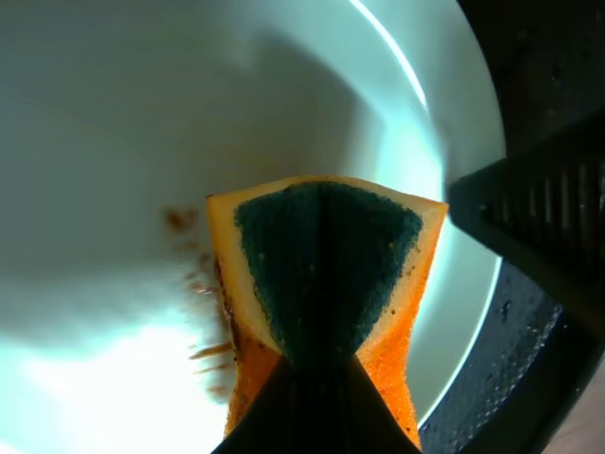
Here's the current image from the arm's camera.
In terms of distance to the camera, which is greater: point [82, 373] or point [600, 380]?
=> Point [600, 380].
What's the z-distance of point [33, 424] from the camera?
=> Roughly 11.4 centimetres.
How far is point [218, 24] from where the picture was taken?
=> Roughly 11.0 centimetres.
Work out how far point [600, 380] is from point [218, 24].
=> Roughly 26.7 centimetres.
distance point [419, 213] and point [33, 424]
=> Roughly 11.7 centimetres.
Say the depth of point [419, 213].
=> Roughly 8.3 centimetres.
What's the camera depth reading for point [551, 165]?
=> Roughly 10.2 centimetres.
depth of point [40, 435]
=> Roughly 11.4 centimetres.
